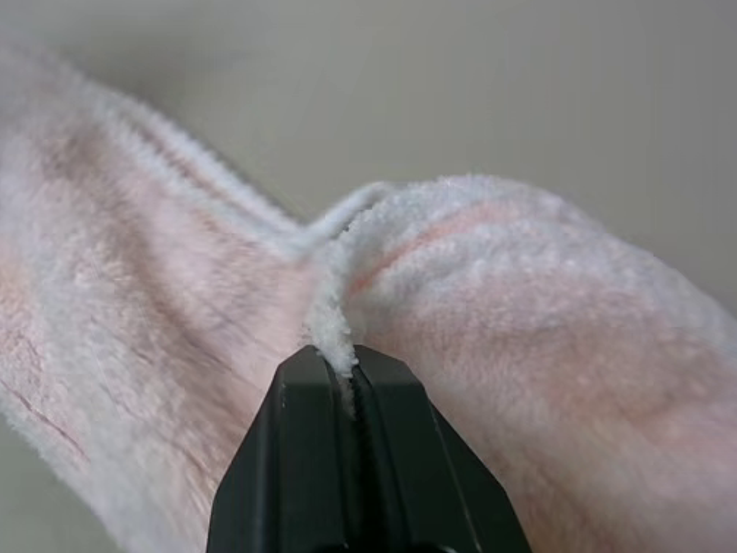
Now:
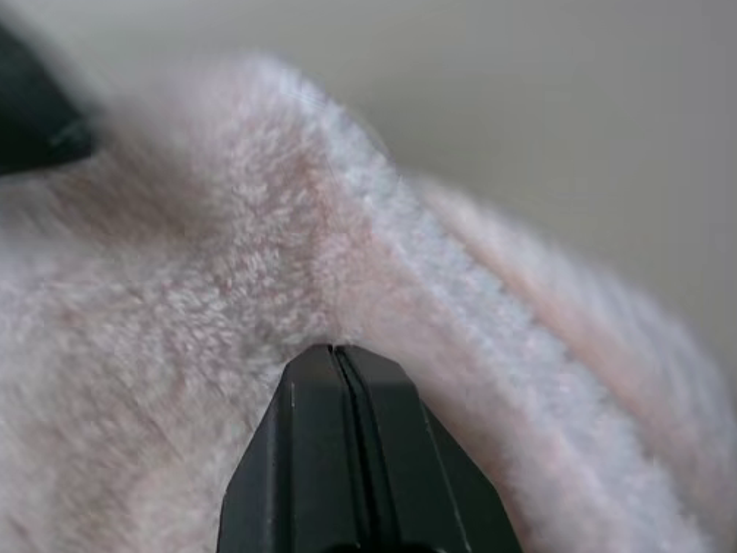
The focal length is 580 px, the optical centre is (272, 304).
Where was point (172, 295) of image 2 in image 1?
hidden
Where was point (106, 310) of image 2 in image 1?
hidden
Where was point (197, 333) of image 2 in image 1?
hidden
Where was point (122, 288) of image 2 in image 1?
hidden
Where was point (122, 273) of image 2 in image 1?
hidden
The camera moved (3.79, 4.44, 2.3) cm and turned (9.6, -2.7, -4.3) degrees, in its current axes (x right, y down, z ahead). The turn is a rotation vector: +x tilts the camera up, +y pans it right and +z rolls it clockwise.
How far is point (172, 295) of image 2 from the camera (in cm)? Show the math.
In image 1: hidden, so can't triangulate
Depth ≈ 9.9 cm
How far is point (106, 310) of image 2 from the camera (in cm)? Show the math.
In image 1: hidden, so can't triangulate
Depth ≈ 9.7 cm
